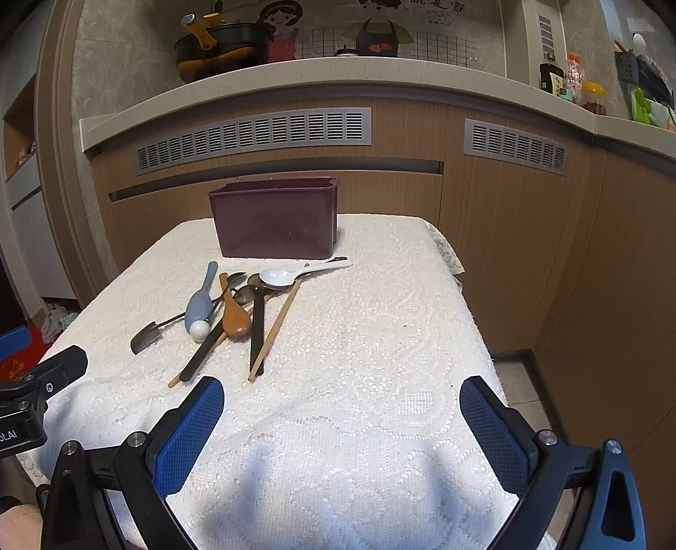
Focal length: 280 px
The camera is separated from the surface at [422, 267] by 36.9 cm.
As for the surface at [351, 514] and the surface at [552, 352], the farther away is the surface at [552, 352].
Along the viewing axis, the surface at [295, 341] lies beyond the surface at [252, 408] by 6.5 cm.
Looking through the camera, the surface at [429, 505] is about 11.9 cm away.
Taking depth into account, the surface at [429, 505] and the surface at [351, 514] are 4.7 cm apart.
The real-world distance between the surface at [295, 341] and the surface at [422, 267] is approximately 20.7 cm.
